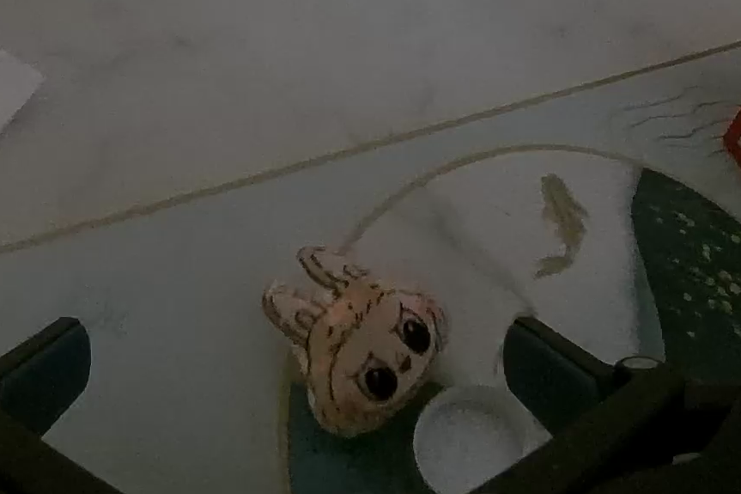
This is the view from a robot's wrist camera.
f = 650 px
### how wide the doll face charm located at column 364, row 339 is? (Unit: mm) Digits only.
53

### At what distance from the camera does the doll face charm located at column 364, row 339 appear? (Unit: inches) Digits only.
7.0

